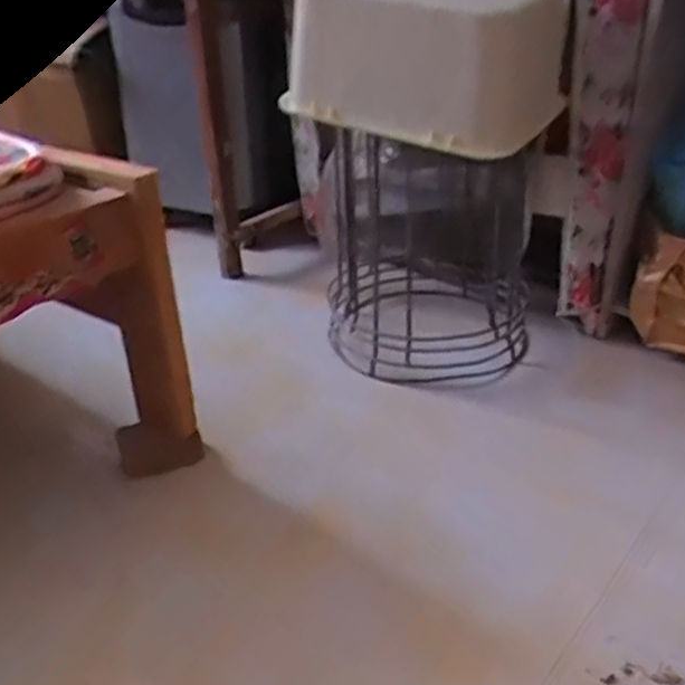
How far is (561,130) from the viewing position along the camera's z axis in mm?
1111

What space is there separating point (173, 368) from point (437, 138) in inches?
17.43

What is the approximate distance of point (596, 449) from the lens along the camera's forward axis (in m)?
1.041

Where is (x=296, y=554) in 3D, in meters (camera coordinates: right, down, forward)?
(-0.054, 0.252, 0.914)

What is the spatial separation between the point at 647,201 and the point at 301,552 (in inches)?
27.51

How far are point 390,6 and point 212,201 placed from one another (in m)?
0.636

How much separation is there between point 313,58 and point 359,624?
72.4 cm

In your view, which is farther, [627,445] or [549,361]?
[549,361]

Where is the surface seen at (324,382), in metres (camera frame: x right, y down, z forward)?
(-0.030, 0.067, 1.277)

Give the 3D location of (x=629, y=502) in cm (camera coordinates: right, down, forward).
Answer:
(37.6, 20.9, 99.6)

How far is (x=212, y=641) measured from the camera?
0.823m

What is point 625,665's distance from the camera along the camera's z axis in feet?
2.472

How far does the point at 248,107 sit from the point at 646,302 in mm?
841

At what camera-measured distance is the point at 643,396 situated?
111.1 centimetres

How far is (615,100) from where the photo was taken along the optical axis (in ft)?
3.477

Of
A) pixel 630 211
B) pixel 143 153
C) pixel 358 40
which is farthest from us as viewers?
pixel 143 153

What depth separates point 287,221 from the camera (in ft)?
5.206

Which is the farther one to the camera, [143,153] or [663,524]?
[143,153]

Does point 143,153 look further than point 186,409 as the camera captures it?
Yes

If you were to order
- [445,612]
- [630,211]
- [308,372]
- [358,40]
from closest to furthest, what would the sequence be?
1. [445,612]
2. [358,40]
3. [630,211]
4. [308,372]

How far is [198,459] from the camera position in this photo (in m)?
1.047

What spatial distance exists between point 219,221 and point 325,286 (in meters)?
0.278

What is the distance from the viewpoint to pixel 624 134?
3.449 feet
